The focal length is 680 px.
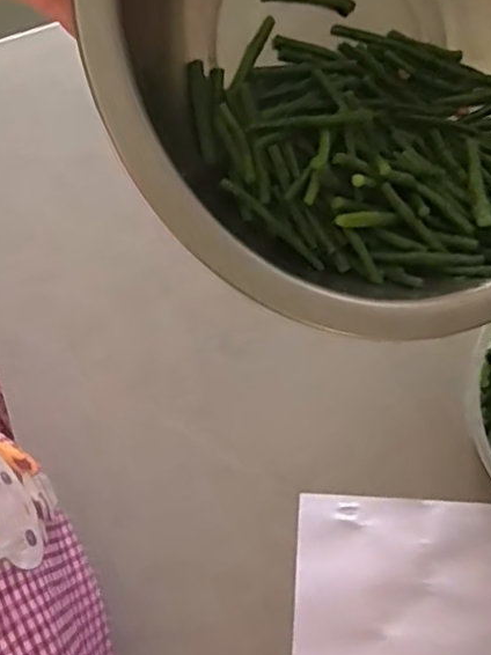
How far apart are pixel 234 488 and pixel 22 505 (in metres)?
0.154

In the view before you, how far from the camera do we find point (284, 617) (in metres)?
0.437

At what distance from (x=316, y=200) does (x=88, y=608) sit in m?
0.251

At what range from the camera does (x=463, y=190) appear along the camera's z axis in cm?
37.1

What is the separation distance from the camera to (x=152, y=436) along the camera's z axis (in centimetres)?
46.3

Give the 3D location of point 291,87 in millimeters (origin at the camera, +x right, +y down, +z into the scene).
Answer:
(26, -136, 374)

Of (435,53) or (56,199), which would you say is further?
(56,199)

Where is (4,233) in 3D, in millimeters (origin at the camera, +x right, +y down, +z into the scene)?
(-170, -68, 482)

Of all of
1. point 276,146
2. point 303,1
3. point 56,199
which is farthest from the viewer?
point 56,199

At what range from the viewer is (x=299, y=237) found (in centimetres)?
35.5

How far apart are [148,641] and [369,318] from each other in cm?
25.8

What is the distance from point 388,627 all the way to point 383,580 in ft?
0.091

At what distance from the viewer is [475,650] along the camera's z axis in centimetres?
42.8

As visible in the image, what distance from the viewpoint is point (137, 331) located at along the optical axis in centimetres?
48.3

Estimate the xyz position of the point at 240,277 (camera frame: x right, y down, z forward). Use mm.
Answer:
(-2, -24, 307)

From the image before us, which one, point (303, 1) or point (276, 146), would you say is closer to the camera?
point (276, 146)

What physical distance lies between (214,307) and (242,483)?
0.122 metres

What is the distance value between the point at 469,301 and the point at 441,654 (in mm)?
231

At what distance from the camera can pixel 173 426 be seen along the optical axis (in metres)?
0.465

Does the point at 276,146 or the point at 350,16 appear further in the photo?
the point at 350,16

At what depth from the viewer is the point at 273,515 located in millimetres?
448

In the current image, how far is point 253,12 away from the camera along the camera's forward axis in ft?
1.261

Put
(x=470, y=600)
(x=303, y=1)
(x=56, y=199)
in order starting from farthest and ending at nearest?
1. (x=56, y=199)
2. (x=470, y=600)
3. (x=303, y=1)
